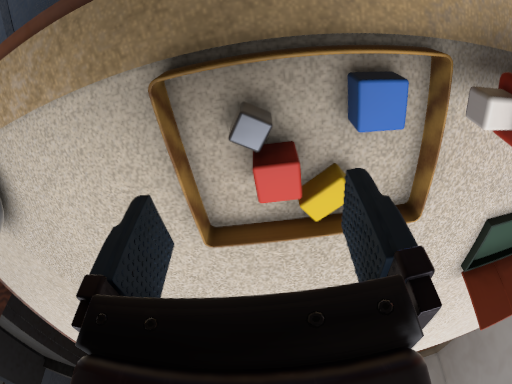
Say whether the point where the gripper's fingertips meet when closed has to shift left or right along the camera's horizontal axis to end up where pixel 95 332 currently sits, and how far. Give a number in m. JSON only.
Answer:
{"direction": "left", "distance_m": 0.043}

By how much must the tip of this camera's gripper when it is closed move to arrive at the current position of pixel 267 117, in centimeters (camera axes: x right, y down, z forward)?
(1.2, -6.8, 6.8)

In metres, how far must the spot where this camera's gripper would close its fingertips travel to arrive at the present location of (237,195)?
0.137

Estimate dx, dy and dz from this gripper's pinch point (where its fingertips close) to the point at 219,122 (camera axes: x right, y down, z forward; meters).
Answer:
(-0.028, -0.069, 0.087)

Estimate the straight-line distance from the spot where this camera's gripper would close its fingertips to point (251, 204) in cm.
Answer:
14.3

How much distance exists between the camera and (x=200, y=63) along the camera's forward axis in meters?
0.181

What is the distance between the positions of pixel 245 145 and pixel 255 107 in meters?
0.033

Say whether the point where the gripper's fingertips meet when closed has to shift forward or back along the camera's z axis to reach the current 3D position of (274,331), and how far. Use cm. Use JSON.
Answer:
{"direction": "back", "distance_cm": 7.5}

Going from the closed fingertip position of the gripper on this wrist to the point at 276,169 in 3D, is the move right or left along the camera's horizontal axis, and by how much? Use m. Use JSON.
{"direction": "right", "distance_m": 0.019}

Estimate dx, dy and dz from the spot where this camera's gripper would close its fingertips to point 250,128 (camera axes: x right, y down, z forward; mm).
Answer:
(-1, -58, 63)

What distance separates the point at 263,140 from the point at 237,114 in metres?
0.029

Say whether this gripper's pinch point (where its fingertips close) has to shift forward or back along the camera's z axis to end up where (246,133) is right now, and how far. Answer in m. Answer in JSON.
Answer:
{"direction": "forward", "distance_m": 0.066}

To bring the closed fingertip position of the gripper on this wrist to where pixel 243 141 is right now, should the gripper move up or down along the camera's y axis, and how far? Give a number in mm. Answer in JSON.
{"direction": "up", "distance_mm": 49}

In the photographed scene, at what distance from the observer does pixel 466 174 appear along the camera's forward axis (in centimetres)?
24.7

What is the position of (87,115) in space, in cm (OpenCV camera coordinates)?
(-16.1, -7.3, 20.8)

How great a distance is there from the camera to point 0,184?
255 mm

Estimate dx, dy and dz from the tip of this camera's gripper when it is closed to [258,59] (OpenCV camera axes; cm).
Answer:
(0.5, -9.8, 2.8)

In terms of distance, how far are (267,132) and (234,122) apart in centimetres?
2.6

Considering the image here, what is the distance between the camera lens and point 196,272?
0.351 meters

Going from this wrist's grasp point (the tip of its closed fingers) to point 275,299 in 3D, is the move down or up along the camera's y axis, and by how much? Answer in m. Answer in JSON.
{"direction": "down", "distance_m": 0.018}
